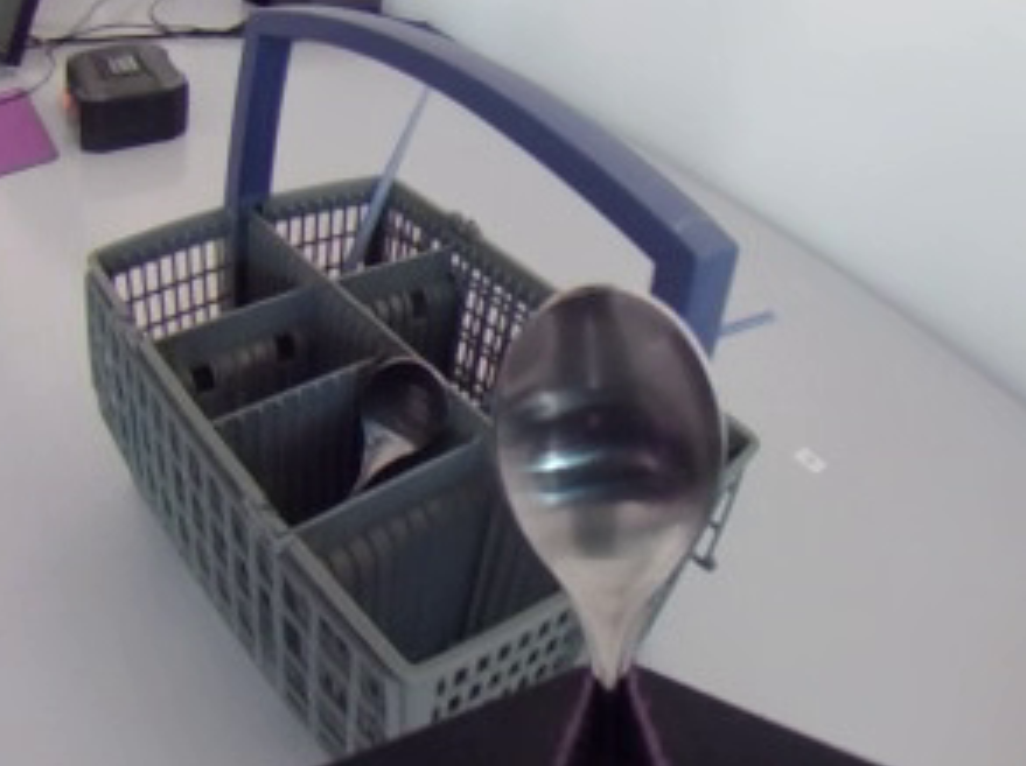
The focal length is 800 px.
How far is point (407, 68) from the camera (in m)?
0.186
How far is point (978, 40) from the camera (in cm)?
53.3
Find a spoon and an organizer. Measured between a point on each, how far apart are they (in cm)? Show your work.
Spoon: pixel (607, 414), depth ~ 9.7 cm
Organizer: pixel (383, 589), depth ~ 23.3 cm
Gap in the image plane ~ 8.2 cm
Depth gap = 23.3 - 9.7 = 13.6 cm
Distance = sqrt(gap in the image plane**2 + depth gap**2) = sqrt(8.2**2 + 13.6**2) = 15.9 cm
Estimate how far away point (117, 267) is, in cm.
25.5
